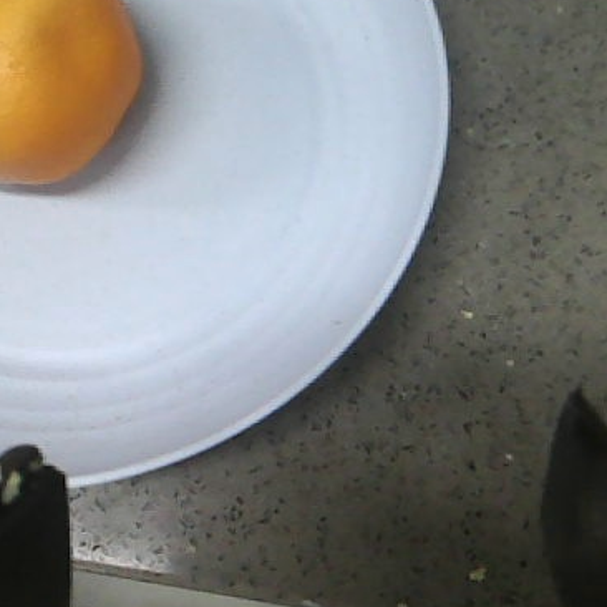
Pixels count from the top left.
TCP correction for the orange @ (0, 53) (centimetres; use signs: + is right and up) = (-8, 5)
the plate @ (115, 317) ahead of fingertips along the gripper's axis (centimetres) = 13
the plate @ (115, 317) L/R of the jaws = left
the orange @ (0, 53) camera range (centimetres) = 21
